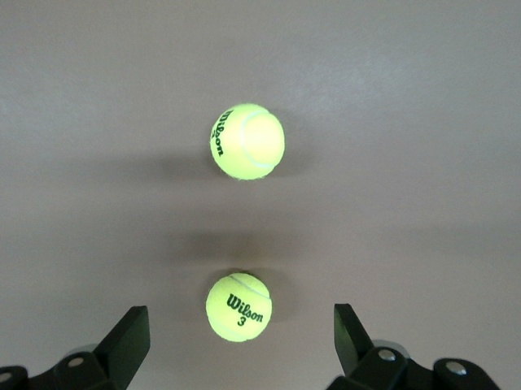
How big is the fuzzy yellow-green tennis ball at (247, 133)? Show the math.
Real span ~ 6.6 cm
Opposite edges: (247, 104), (247, 179)
Span in pixels = 179 - 104 = 75 px
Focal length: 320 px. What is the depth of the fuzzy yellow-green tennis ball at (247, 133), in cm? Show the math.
Depth = focal length * real span / span in pixels = 320 * 6.6 / 75 = 28.2 cm
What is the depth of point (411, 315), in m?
0.359
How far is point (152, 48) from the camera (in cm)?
30.8
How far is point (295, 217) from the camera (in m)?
0.341
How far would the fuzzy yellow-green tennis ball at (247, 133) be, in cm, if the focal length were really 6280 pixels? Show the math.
Depth = focal length * real span / span in pixels = 6280 * 6.6 / 75 = 552.6 cm
